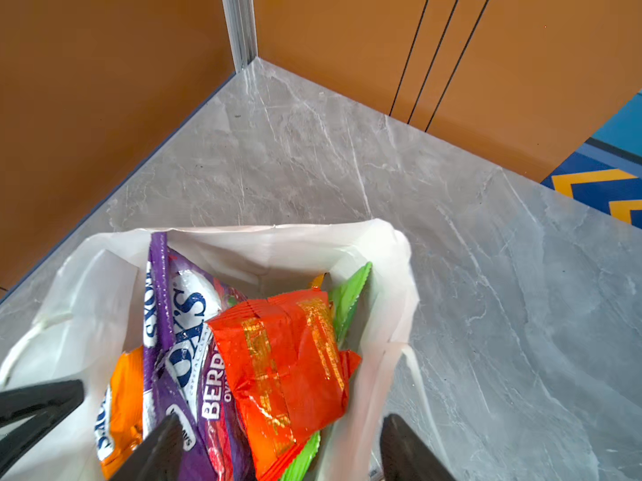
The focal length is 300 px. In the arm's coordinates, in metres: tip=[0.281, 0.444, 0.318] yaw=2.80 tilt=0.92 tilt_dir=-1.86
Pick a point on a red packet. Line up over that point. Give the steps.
Red packet: pixel (279, 365)
Going straight down, the gripper lands at: (286, 423)
Gap right in the picture ≈ -0.003 m
Gap up in the picture ≈ 0.027 m
Picture right, in the arm's axes = (cos(yaw), sin(yaw)) = (cos(2.80), sin(2.80)) = (-0.942, 0.335)
Picture up, in the arm's axes = (-sin(yaw), cos(yaw)) = (-0.335, -0.942)
Move = gap right × picture right + gap up × picture up = -0.003 × (-0.942, 0.335) + 0.027 × (-0.335, -0.942) = (-0.006, -0.026) m
Target = tip + move = (0.281, 0.444) + (-0.006, -0.026) = (0.275, 0.418) m
Length of the move = √((-0.006)² + (-0.026)²) = 0.027 m
Lined up already (within 0.02 m)? 0.027 ≥ 0.02, so no
